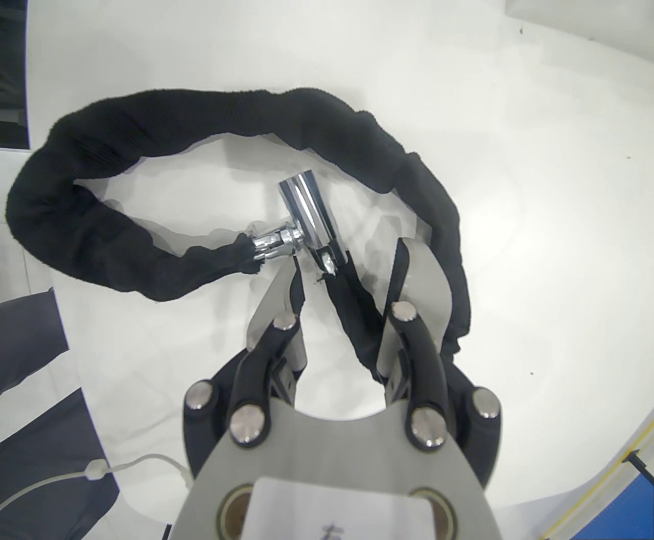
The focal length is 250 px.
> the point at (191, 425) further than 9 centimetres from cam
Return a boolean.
false
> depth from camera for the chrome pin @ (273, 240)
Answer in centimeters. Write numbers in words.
twelve centimetres
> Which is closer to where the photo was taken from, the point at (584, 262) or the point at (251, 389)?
the point at (251, 389)
